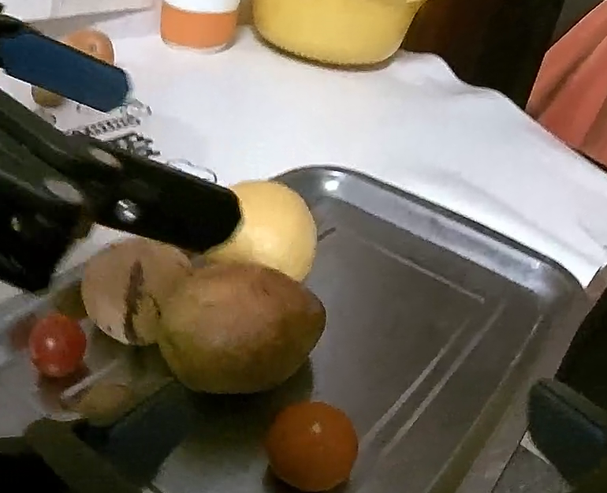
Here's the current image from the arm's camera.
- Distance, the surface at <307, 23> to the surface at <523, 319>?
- It comes to 377 millimeters.
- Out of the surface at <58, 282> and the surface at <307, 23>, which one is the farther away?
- The surface at <307, 23>, by depth.
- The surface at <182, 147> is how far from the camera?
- It's 403 millimeters away.
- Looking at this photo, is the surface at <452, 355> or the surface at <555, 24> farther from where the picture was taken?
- That would be the surface at <555, 24>.
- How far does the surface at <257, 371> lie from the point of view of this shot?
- Maybe 212 millimeters.
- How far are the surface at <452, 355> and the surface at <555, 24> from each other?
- They're about 689 millimeters apart.
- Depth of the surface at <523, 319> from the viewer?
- Roughly 303 millimeters.
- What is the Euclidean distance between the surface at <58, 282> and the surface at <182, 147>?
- My estimate is 170 millimeters.
